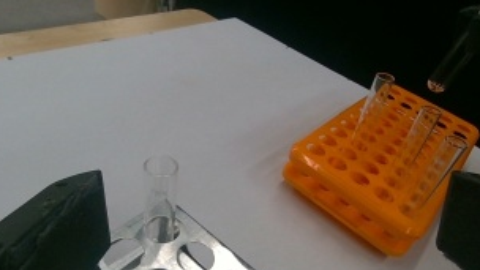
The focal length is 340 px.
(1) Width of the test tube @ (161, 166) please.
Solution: I'd estimate 1.2 cm.
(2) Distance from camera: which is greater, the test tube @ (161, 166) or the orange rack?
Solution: The orange rack, I'd say.
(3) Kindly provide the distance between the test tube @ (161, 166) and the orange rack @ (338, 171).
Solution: The distance is about 17.7 cm.
